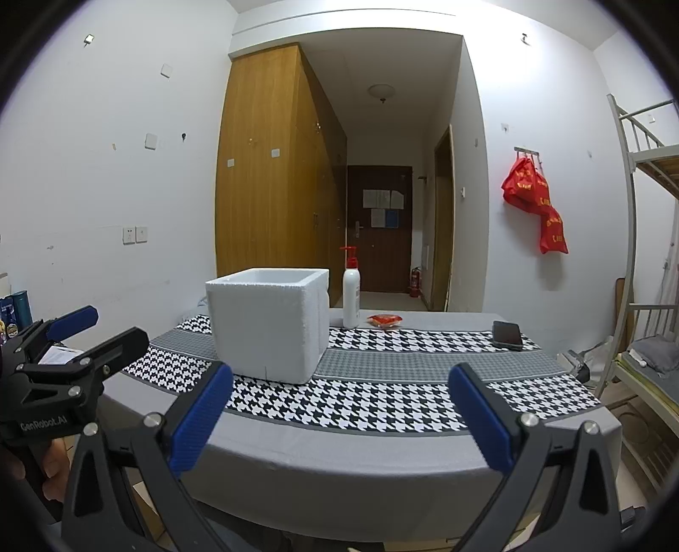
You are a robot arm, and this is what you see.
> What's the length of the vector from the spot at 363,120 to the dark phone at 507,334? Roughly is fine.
about 361 cm
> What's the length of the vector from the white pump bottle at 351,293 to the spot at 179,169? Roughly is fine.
about 142 cm
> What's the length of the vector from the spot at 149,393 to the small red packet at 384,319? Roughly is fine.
about 54 cm
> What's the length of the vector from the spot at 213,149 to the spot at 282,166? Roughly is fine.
about 59 cm
